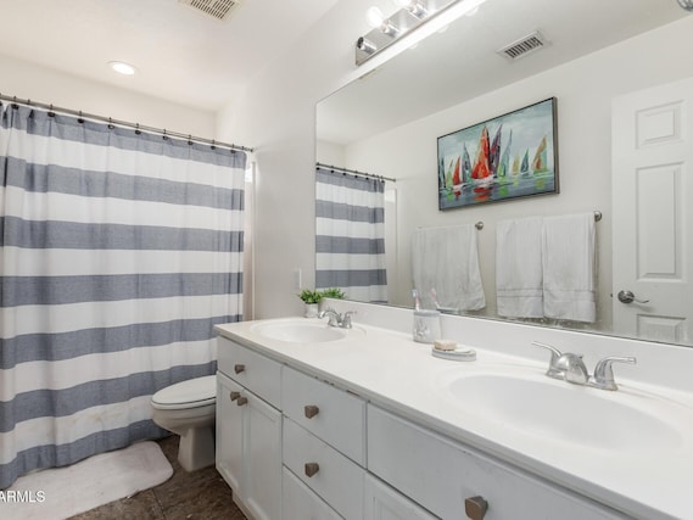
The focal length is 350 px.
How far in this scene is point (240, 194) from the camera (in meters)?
2.45

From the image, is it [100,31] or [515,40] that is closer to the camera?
[515,40]

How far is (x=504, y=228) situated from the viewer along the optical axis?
3.87ft

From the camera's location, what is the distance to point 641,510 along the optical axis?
17.1 inches

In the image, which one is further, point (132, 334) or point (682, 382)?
point (132, 334)

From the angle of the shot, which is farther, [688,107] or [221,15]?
[221,15]

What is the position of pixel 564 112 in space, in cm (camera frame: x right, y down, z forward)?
(64, -44, 103)

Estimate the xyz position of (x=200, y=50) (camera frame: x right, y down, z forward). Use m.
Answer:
(-0.90, -1.29, 2.15)

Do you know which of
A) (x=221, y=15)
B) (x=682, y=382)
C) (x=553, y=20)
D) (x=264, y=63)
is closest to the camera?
(x=682, y=382)

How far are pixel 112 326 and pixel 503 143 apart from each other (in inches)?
86.2

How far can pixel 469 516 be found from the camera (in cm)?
61

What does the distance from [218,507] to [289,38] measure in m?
2.48

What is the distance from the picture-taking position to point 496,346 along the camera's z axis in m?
1.15

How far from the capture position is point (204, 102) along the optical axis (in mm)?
2875

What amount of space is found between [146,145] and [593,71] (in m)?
2.25

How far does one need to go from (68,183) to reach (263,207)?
1.07m

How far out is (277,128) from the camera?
7.40ft

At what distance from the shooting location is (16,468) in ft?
5.67

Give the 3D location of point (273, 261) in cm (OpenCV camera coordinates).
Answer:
(-48, 1, 231)

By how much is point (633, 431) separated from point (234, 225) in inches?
89.4

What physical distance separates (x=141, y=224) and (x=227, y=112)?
1310 mm

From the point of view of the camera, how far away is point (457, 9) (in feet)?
4.18

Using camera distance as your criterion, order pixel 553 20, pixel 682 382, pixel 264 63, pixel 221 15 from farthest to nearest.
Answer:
1. pixel 264 63
2. pixel 221 15
3. pixel 553 20
4. pixel 682 382
